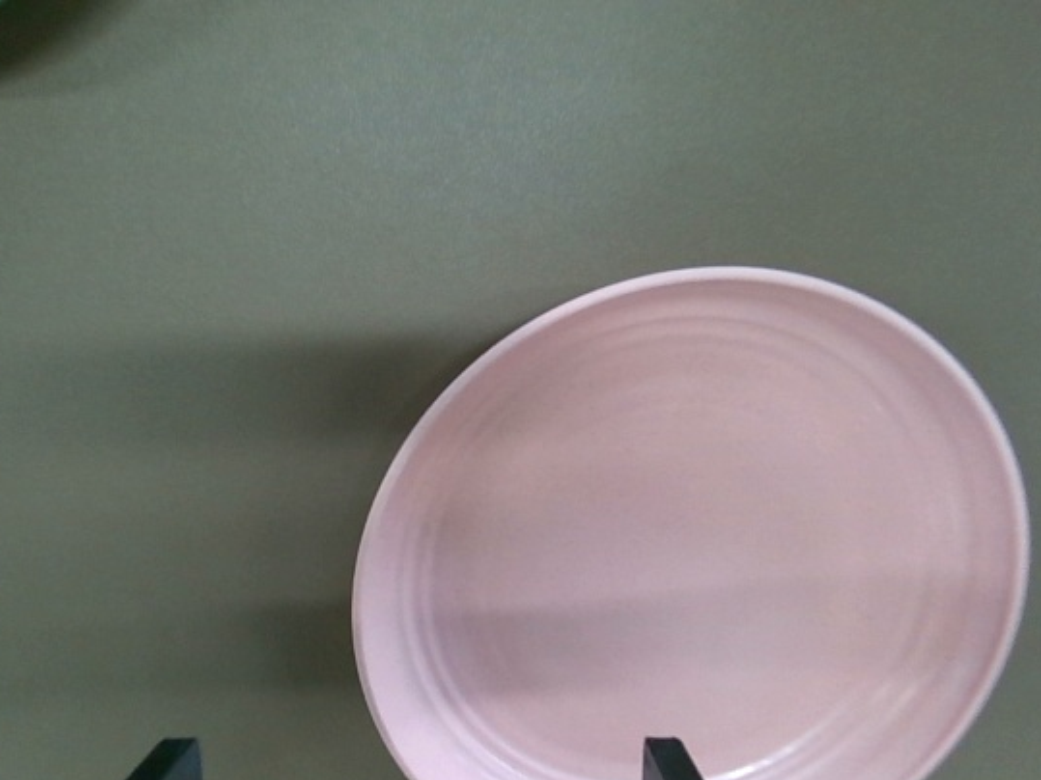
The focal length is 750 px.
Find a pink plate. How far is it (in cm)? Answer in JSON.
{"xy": [698, 570], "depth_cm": 23.7}
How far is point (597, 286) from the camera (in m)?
0.213
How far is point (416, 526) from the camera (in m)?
0.218
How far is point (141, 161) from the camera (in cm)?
19.8
